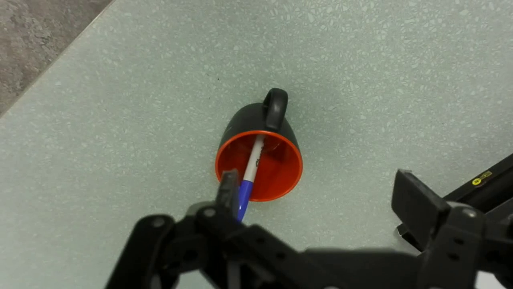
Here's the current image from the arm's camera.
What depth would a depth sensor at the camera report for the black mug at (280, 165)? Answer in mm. The distance from the camera to the black mug at (280, 165) is 348 mm.
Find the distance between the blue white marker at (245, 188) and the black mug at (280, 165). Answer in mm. The distance from the blue white marker at (245, 188) to the black mug at (280, 165) is 60 mm.
